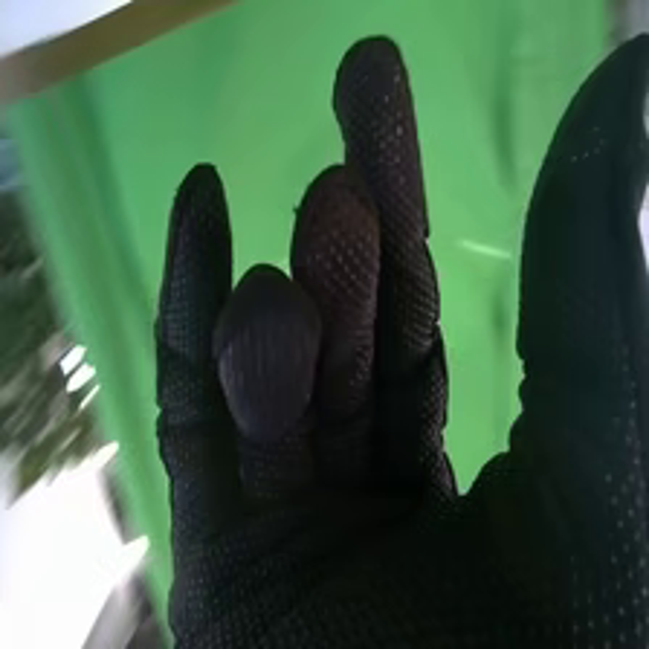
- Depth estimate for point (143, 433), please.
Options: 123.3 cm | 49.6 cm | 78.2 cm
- 123.3 cm
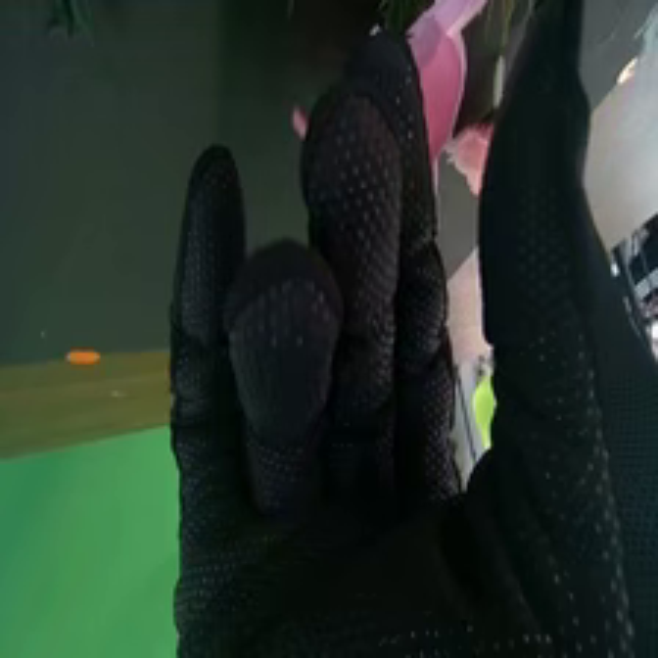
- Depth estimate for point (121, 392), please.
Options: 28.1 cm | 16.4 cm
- 28.1 cm
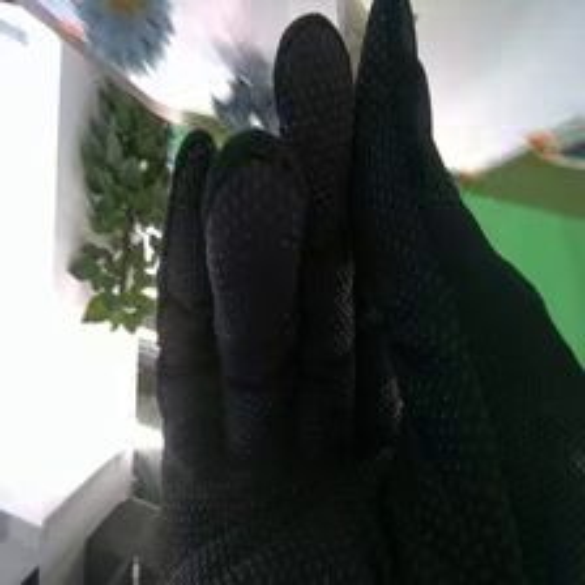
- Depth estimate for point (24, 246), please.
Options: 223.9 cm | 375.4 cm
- 223.9 cm
